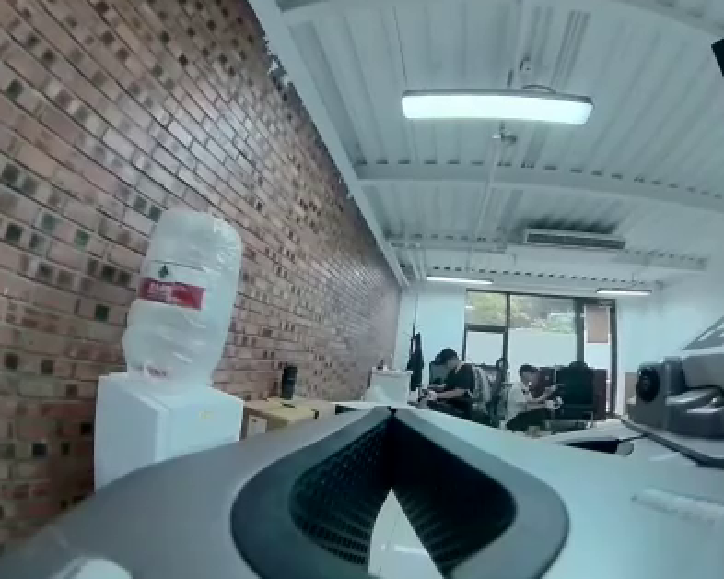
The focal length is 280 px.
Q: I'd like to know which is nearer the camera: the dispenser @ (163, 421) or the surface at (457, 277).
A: the dispenser @ (163, 421)
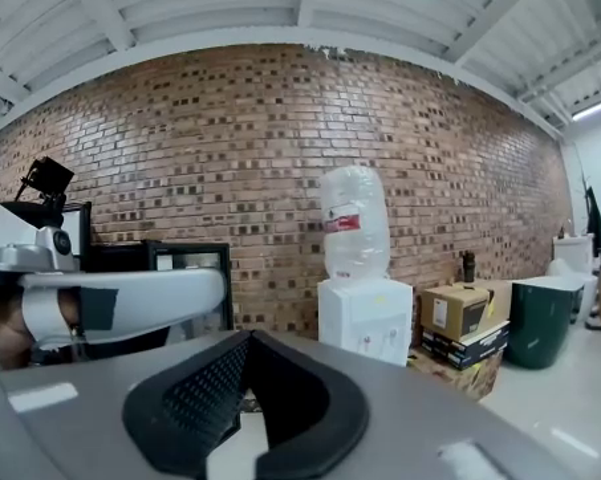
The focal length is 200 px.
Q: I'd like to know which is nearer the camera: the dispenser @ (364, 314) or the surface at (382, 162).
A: the dispenser @ (364, 314)
